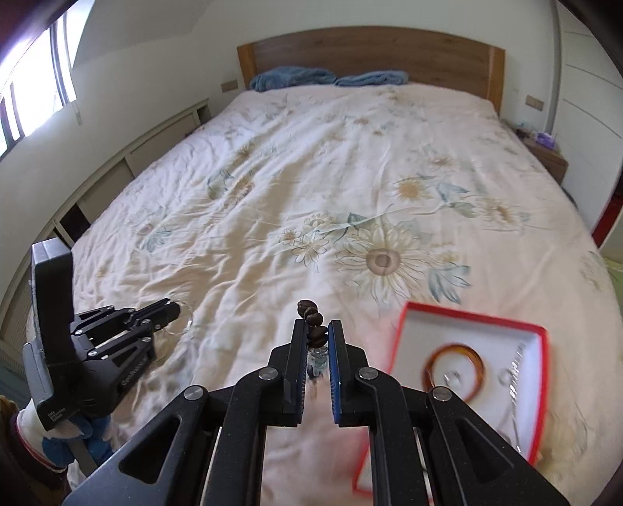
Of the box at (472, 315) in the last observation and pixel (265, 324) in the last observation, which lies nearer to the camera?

The box at (472, 315) in the last observation

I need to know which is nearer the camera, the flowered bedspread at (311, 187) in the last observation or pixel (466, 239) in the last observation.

Pixel (466, 239) in the last observation

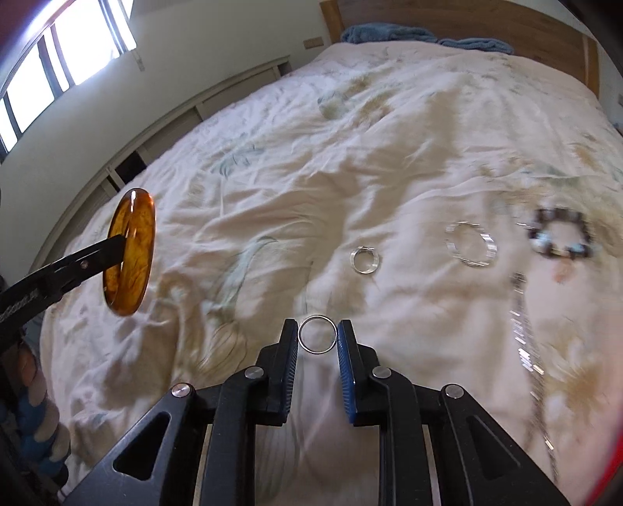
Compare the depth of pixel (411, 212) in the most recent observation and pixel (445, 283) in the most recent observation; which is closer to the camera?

Pixel (445, 283) in the most recent observation

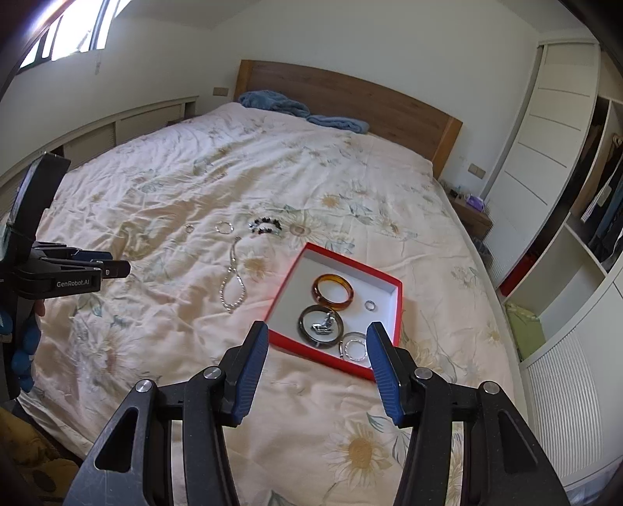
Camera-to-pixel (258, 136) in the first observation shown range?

Roughly 74.2 cm

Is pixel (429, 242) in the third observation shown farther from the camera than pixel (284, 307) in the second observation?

Yes

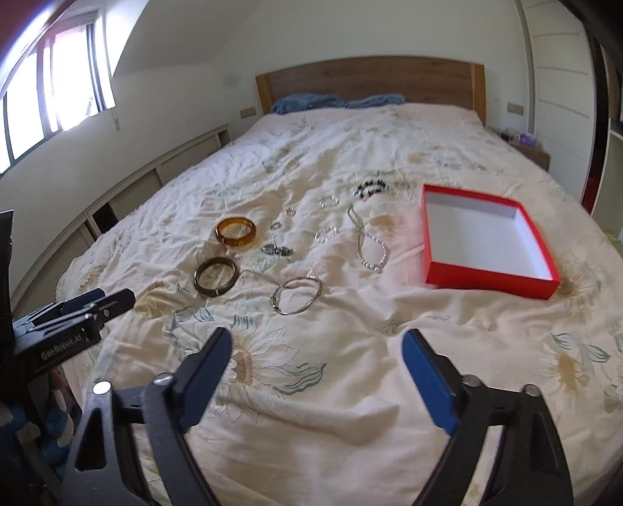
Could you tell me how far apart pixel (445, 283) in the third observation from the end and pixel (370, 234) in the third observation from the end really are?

Roughly 6.6 cm

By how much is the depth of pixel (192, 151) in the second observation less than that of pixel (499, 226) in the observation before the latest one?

99.1 cm

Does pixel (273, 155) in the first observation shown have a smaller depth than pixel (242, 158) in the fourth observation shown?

Yes

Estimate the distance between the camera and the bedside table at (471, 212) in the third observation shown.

Roughly 152.7 cm

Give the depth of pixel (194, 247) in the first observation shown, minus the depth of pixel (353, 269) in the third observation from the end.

21.7 cm

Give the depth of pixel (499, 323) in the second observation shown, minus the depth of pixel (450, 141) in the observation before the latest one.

-140.0 cm

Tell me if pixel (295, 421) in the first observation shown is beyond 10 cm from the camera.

No

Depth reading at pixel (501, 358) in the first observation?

Roughly 21.5 cm

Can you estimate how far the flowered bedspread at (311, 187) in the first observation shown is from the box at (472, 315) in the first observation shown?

Roughly 37.7 cm

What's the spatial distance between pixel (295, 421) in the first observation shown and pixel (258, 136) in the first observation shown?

Roughly 86.9 cm

